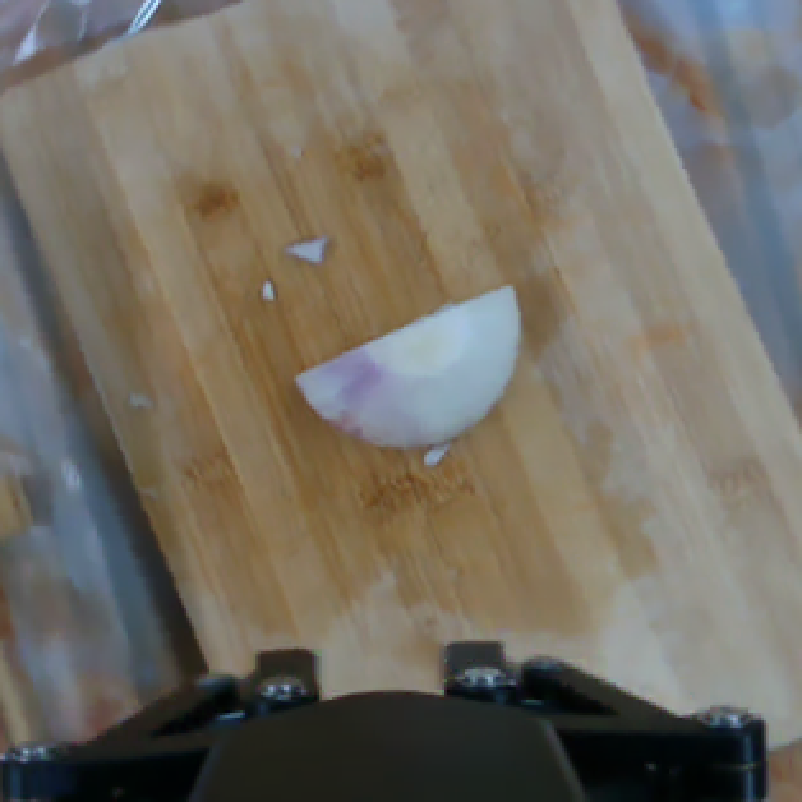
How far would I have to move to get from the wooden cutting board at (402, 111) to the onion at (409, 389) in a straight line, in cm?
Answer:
~11.1 centimetres
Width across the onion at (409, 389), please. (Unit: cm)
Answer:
~4.5 centimetres
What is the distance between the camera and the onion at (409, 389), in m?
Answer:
~0.399 metres
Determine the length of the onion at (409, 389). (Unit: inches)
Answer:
~2.9 inches
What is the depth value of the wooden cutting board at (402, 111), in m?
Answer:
~0.438 metres
